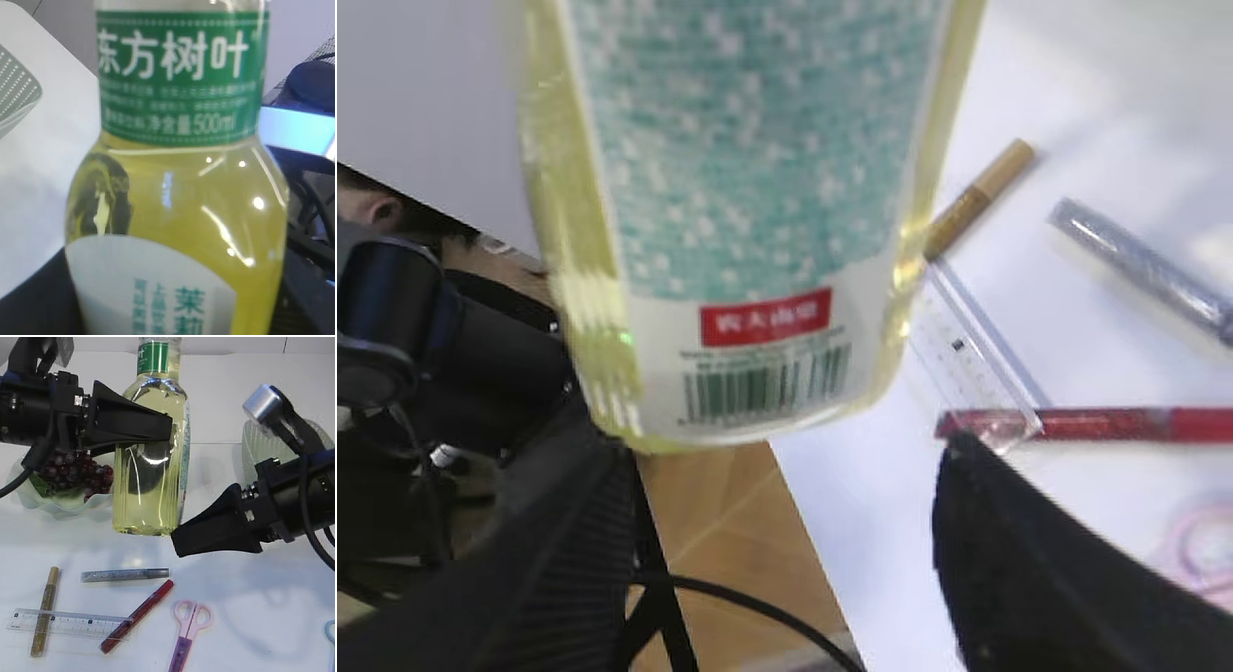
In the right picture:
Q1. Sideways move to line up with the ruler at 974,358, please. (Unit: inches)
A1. 3.9 in to the right.

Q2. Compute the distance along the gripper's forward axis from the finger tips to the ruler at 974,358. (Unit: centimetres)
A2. About 19.8 cm along the axis.

